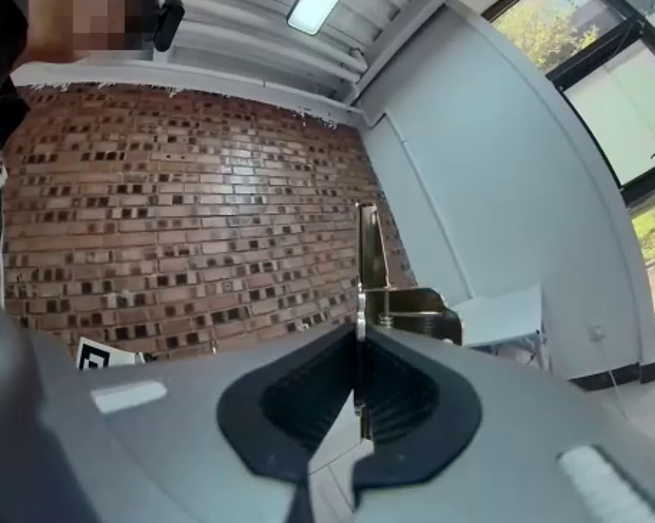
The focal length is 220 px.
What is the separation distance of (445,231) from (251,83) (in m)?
1.667

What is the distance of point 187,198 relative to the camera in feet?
3.065

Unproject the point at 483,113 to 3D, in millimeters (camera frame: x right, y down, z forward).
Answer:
(927, -857, 893)

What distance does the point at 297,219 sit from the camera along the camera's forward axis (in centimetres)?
121.9

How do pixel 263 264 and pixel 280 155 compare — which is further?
pixel 280 155

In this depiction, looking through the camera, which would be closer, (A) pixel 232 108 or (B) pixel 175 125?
(B) pixel 175 125

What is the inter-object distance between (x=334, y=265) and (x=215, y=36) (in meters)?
1.599

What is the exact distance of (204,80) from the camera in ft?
3.538

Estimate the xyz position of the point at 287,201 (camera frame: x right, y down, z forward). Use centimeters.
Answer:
(-23.7, -34.0, 121.6)

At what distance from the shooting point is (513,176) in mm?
866

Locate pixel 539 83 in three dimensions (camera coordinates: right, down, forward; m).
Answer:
(1.103, -0.887, 0.557)

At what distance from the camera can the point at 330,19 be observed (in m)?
1.020

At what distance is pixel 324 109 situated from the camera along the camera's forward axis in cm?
162.4

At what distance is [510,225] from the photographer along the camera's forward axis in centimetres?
94.5

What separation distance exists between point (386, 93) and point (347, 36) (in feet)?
1.985

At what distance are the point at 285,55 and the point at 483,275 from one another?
1988 mm

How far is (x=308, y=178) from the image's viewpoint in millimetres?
1339

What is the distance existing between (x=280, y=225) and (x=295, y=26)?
1.158 meters

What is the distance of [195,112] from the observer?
1.025 m

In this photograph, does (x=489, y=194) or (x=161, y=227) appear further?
(x=489, y=194)

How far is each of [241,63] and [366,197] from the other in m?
1.516
